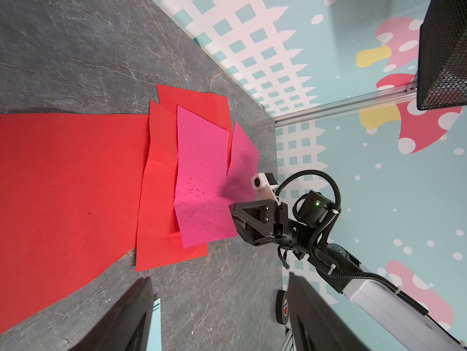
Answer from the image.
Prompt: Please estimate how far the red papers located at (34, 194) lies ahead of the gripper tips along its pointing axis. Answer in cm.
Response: Measured along the approach axis, the fingertips are short of the red papers located at (34, 194) by 8.3 cm.

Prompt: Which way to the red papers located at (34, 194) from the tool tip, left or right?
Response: Relative to the gripper, the red papers located at (34, 194) is on the left.

